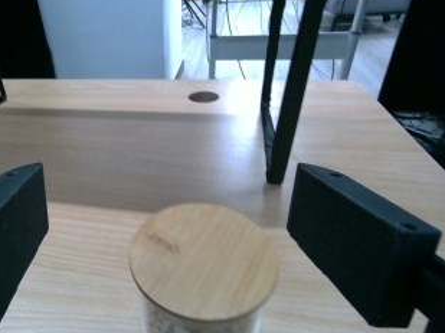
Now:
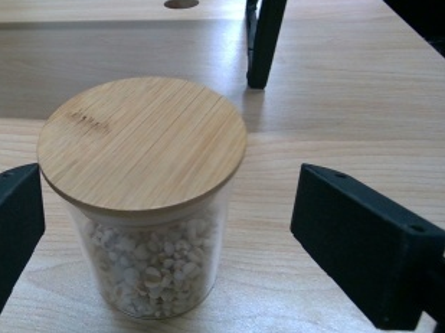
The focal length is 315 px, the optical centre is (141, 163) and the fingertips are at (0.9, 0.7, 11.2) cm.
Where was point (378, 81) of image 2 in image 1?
[379, 178]
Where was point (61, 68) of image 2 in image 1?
[103, 155]
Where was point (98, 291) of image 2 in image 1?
out of view
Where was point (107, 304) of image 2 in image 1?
out of view
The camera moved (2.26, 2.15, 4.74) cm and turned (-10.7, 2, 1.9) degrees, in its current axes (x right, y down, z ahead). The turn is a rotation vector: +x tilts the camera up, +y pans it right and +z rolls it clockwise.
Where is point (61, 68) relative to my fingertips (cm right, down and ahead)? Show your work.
Same point in image 1: (103, 155)
Lens distortion: small
With the camera's turn undone = (103, 155) rotated by (10.7, -2, -1.9) degrees = (90, 96)
Disparity in x = 90 - 61 = 29 px
Pixels from centre = 90 - 141 = -51 px
Depth = (focal length * move right - pixels from centre * move ahead) / disparity = (315 * 2.26 - (-51) * 4.74) / 29 = (711.9 - (-241.74)) / 29 = 953.64 / 29 = 32.9 cm
Right of the camera = (x - centre x) * depth / focal length = (61 - 141) * 32.9 / 315 = -8.4 cm
Down from the camera = (y - centre y) * depth / focal length = (68 - 163) * 32.9 / 315 = -9.9 cm
Offset = (right, down, depth) - fingertips = (-8.4, -9.9, 32.9) - (0.9, 0.7, 11.2) = (-9.3, -10.6, 21.7) cm
Would closing now pinch that exact spot? no
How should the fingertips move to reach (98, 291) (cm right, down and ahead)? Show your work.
Same point in image 1: out of view, so can't triangulate
Depth ≈ 14.7 cm
Right of the camera = (x - centre x) * depth / focal length = (98 - 141) * 14.7 / 315 = -2.0 cm
Down from the camera = (y - centre y) * depth / focal length = (291 - 163) * 14.7 / 315 = 6.0 cm
Offset = (right, down, depth) - fingertips = (-2.0, 6.0, 14.7) - (0.9, 0.7, 11.2) = (-2.9, 5.3, 3.5) cm
Would closing now pinch that exact spot? no
